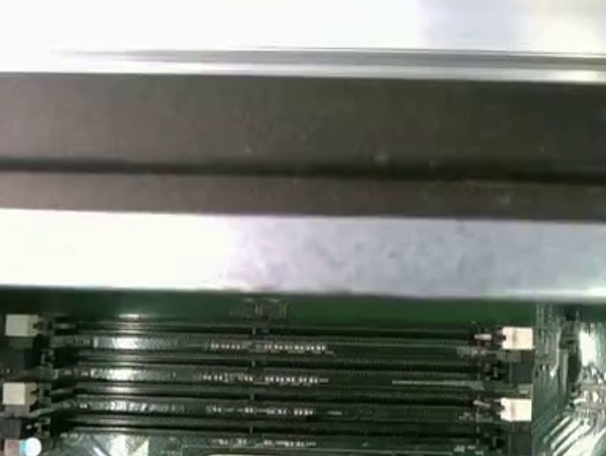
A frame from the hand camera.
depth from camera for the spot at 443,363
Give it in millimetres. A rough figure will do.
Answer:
192
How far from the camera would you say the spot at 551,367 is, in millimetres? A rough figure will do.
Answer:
191
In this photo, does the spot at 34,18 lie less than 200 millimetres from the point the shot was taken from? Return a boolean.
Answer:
false
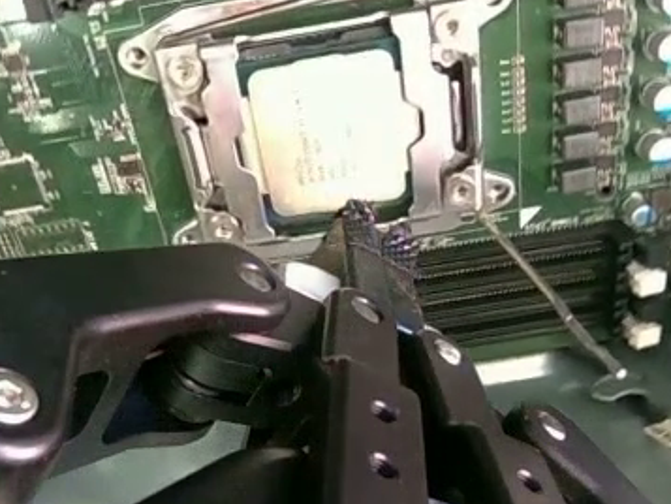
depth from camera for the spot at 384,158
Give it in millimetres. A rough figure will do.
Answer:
209
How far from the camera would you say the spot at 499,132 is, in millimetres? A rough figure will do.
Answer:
216
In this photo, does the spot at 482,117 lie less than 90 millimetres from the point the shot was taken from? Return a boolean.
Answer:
false
